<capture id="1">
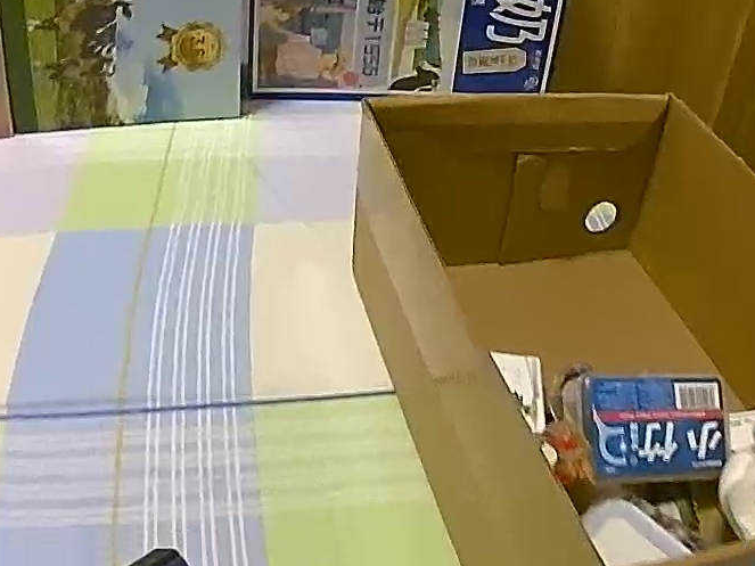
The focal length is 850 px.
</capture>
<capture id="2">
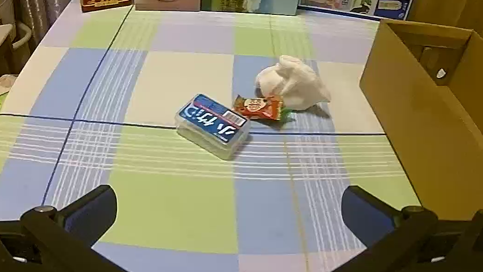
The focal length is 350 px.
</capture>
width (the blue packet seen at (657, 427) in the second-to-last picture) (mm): 53
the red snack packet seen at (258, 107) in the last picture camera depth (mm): 445
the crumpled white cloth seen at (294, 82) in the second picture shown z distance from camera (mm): 441
